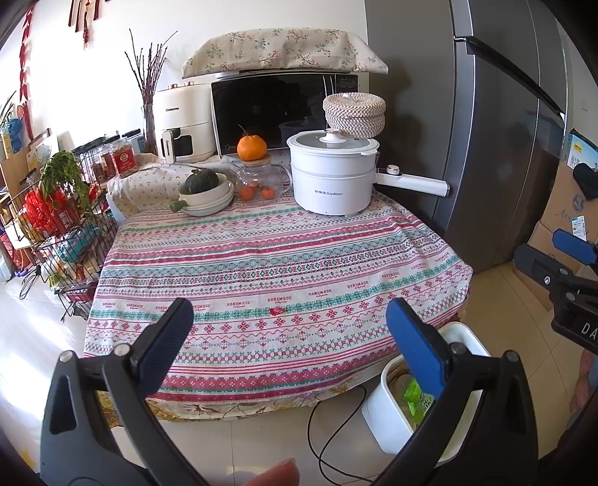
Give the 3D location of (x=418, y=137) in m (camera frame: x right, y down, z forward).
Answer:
(0.402, -0.307, 0.590)

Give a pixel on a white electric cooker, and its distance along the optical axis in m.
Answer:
(331, 180), 0.494 m

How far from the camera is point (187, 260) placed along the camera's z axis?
463mm

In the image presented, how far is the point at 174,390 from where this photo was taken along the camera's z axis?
0.240 m

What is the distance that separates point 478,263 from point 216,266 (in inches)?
35.74

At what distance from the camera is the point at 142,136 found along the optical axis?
0.755 m

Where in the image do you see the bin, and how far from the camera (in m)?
(378,408), 0.312 m

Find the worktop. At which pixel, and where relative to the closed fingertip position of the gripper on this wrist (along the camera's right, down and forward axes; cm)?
(262, 254), offset (-5.6, 0.4, 34.0)

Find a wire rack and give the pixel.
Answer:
(64, 224)

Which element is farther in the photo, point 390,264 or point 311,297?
point 390,264

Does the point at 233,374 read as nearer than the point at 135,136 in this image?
Yes

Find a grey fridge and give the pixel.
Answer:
[486, 131]

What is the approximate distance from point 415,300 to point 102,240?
87.9 cm

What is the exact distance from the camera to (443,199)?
52.7cm

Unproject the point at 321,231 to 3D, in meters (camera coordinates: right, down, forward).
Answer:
(0.074, -0.010, 0.524)

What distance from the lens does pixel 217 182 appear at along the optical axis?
622mm

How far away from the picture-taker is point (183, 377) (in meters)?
0.255

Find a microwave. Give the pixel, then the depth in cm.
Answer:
[269,108], 59.5 cm

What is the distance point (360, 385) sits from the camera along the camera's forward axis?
0.488 meters

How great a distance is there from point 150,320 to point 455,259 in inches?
23.56

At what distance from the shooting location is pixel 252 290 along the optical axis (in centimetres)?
39.5

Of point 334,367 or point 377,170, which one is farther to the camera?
point 377,170

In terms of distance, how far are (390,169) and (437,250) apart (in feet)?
0.750
